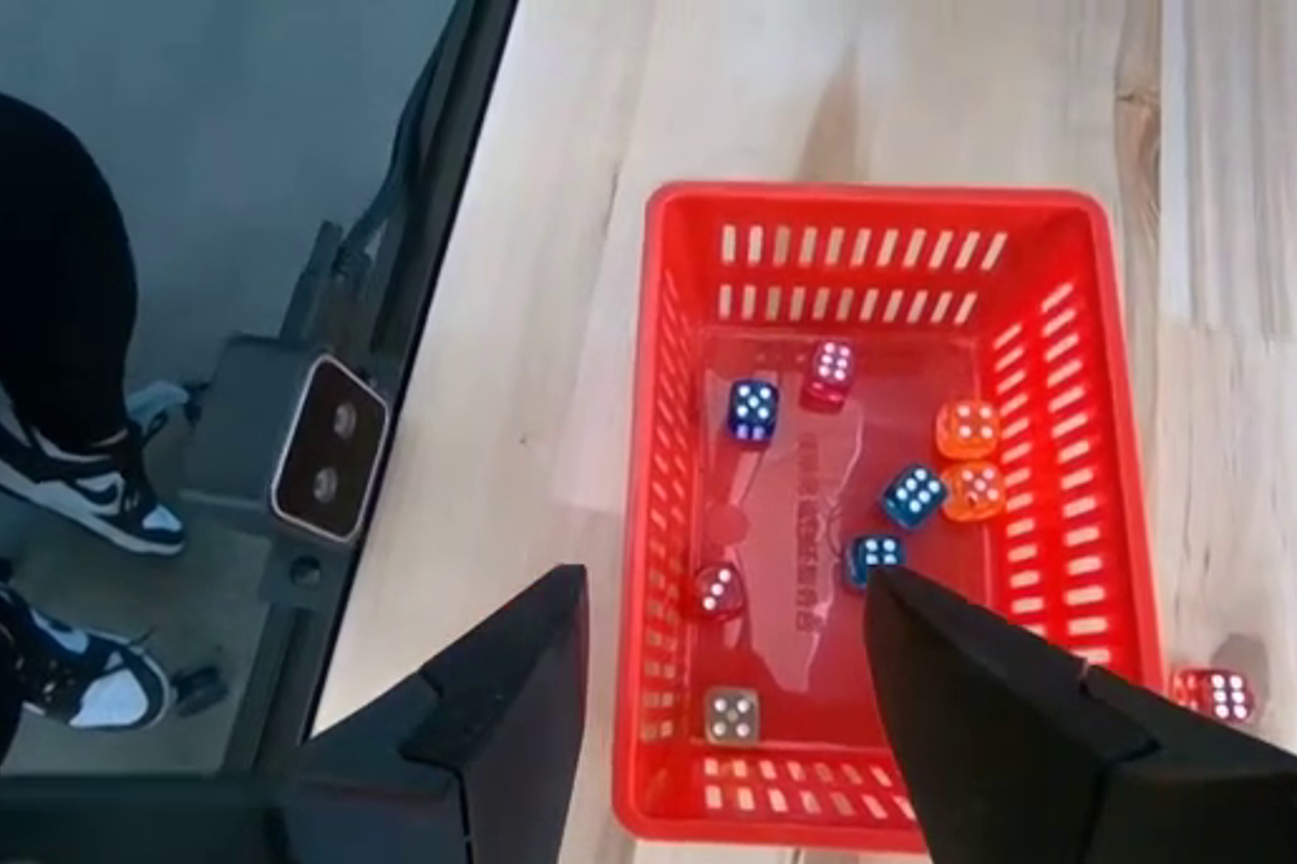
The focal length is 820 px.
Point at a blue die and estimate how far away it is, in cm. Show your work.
Pixel: (915, 494)
Edges: (891, 518), (936, 474)
Span in pixels = sqrt((936 - 891)^2 + (518 - 474)^2) = 63 px
Physical span: about 1.7 cm
Distance = focal length * physical span / span in pixels = 820 * 1.7 / 63 = 22.1 cm
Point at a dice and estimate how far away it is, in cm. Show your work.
Pixel: (754, 394)
Edges: (753, 379), (753, 442)
Span in pixels = 442 - 379 = 63 px
Physical span: about 1.8 cm
Distance = focal length * physical span / span in pixels = 820 * 1.8 / 63 = 23.4 cm
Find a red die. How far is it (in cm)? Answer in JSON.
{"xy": [1212, 691], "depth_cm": 21.0}
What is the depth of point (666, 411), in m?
0.210
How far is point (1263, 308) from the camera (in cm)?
25.4
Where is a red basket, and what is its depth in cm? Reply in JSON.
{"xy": [955, 278], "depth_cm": 22.9}
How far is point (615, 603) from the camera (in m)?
0.236
